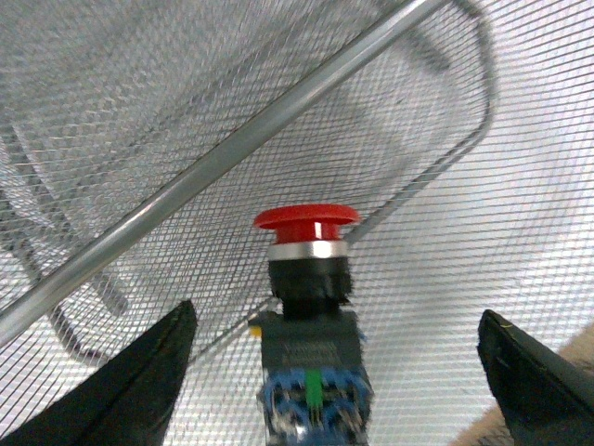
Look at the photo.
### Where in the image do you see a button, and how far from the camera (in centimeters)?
(x=309, y=308), 10 cm

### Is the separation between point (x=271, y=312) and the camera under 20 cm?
yes

